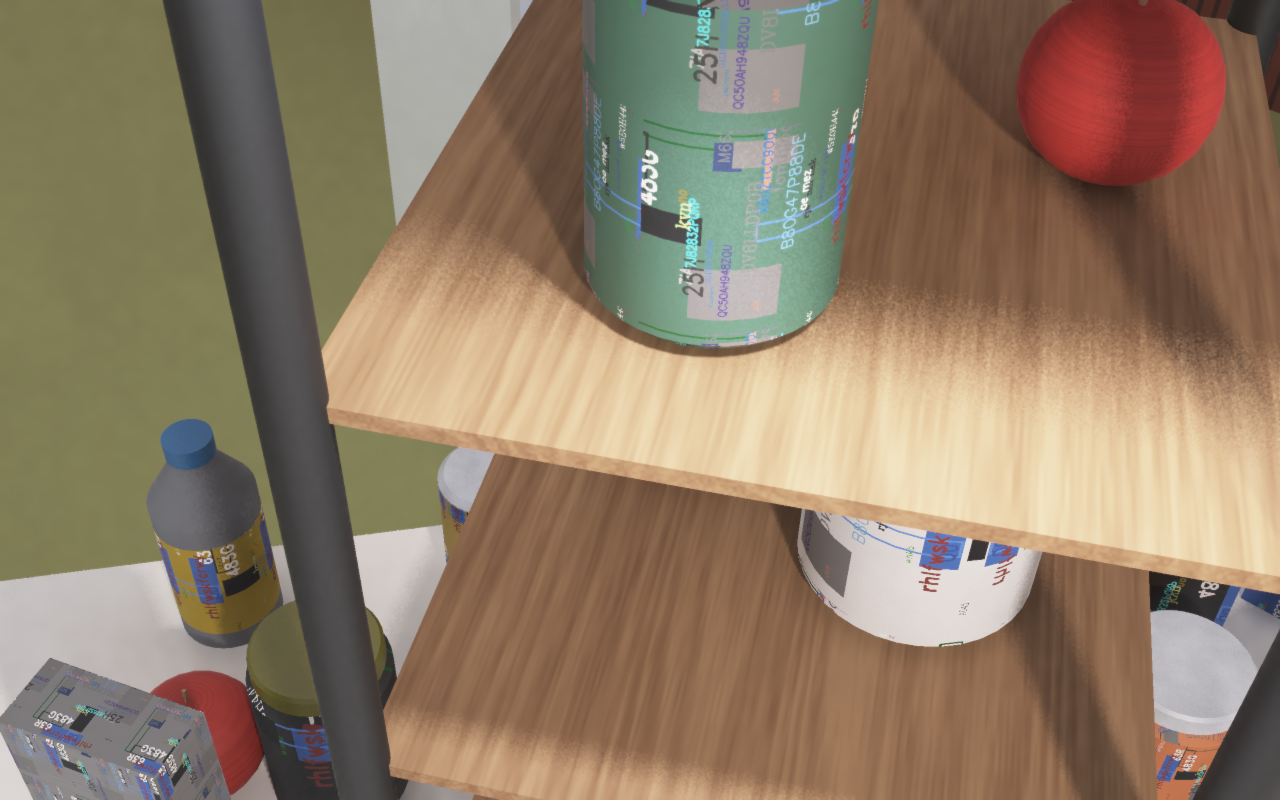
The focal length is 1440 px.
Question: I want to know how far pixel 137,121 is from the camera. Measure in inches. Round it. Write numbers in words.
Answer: One hundred twenty-one inches

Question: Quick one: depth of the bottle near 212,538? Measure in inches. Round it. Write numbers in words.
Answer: Thirty-four inches

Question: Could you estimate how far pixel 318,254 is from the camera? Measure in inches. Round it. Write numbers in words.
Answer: One hundred eight inches

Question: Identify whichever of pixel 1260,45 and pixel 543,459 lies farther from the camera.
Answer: Pixel 1260,45

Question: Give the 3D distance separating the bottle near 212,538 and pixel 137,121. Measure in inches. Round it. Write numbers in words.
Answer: Ninety-six inches

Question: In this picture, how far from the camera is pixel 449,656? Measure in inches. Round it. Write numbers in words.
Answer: Twenty inches

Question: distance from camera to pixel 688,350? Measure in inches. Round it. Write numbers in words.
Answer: Fifteen inches

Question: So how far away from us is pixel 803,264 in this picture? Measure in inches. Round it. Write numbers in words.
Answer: Fifteen inches

